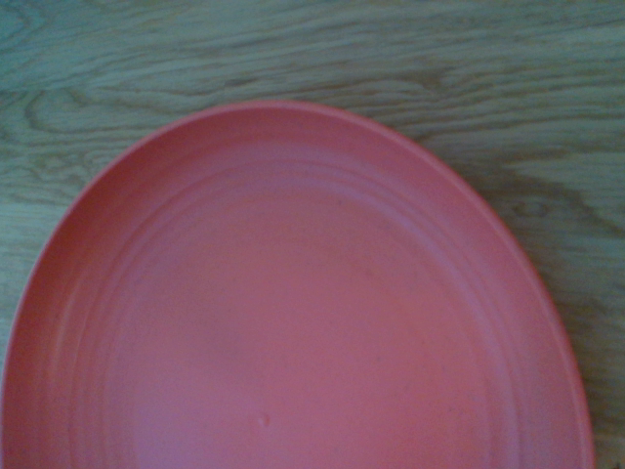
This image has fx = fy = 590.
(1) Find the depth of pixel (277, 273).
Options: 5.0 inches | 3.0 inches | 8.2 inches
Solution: 8.2 inches
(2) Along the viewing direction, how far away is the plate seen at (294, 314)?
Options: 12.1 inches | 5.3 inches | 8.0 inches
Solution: 8.0 inches
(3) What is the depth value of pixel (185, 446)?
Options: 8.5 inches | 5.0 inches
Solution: 8.5 inches
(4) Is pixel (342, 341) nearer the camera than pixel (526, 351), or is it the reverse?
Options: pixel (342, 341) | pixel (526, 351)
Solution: pixel (526, 351)
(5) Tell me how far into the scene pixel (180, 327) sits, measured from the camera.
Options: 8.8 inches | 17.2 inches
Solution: 8.8 inches
